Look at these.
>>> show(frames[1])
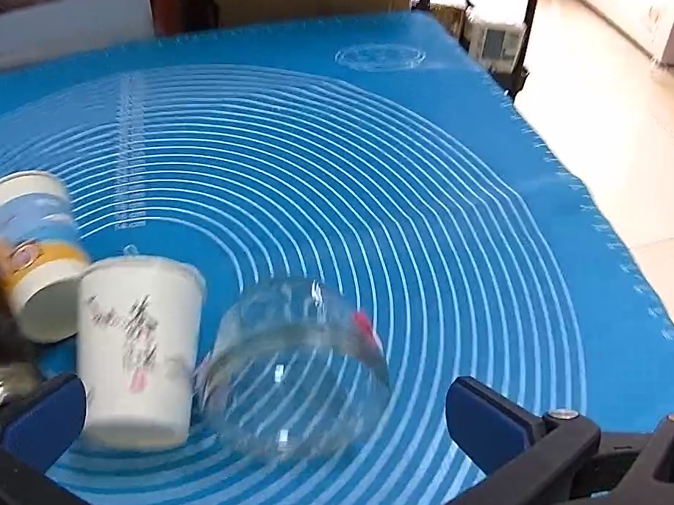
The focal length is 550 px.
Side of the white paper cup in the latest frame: left.
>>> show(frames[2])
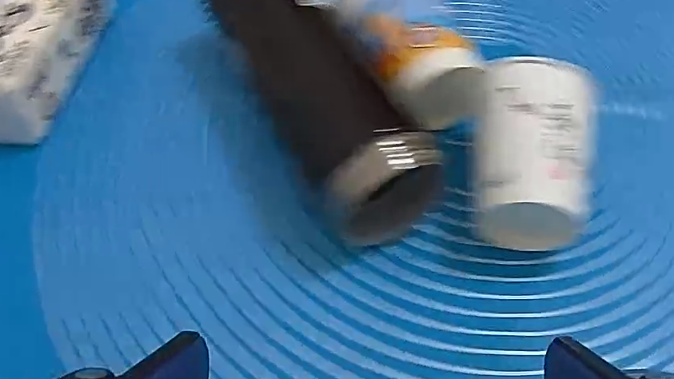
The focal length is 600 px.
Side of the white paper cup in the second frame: right.
